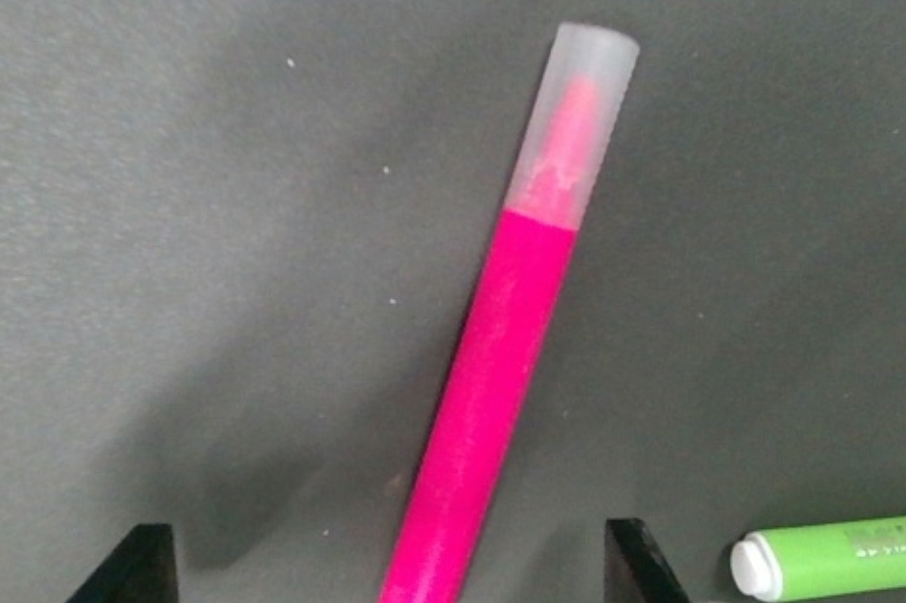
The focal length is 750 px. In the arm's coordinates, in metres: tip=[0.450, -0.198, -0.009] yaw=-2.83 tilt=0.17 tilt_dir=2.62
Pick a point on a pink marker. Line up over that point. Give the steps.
Pink marker: pixel (592, 62)
Going straight down, the gripper lands at: (393, 571)
Error right in the picture ≈ 0.042 m
Error up in the picture ≈ 0.107 m
Picture right, in the arm's axes = (cos(yaw), sin(yaw)) = (cos(-2.83), sin(-2.83)) = (-0.952, -0.307)
Picture up, in the arm's axes = (-sin(yaw), cos(yaw)) = (0.307, -0.952)
Move = error right · picture right + error up · picture up = 0.042 · (-0.952, -0.307) + 0.107 · (0.307, -0.952) = (-0.007, -0.115) m
Goal = tip + move = (0.450, -0.198) + (-0.007, -0.115) = (0.443, -0.313) m
Length of the move = √((-0.007)² + (-0.115)²) = 0.115 m
Lined up before moving (within 0.02 m)? 0.115 ≥ 0.02, so no
